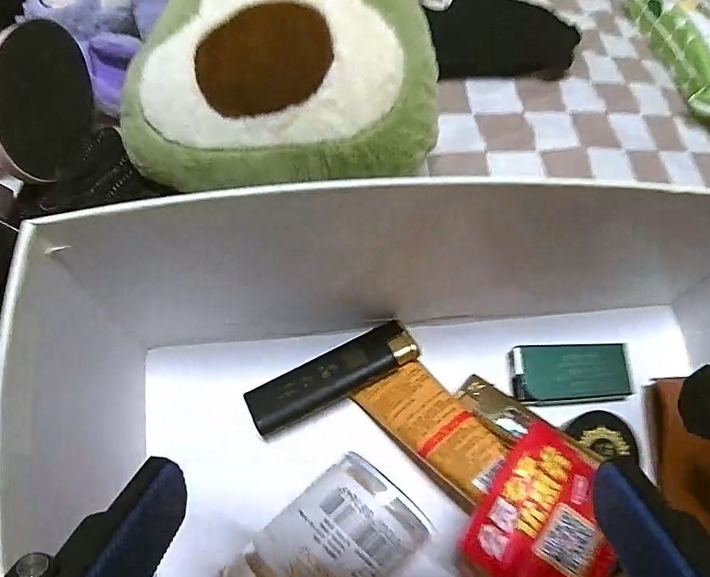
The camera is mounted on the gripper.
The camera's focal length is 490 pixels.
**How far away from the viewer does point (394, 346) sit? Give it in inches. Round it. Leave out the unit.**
9

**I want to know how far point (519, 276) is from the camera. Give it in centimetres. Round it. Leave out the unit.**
20

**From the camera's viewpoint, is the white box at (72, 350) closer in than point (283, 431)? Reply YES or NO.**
YES

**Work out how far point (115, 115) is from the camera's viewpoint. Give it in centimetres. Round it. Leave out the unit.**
28

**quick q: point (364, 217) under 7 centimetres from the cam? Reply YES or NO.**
NO

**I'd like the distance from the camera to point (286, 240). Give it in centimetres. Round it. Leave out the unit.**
15

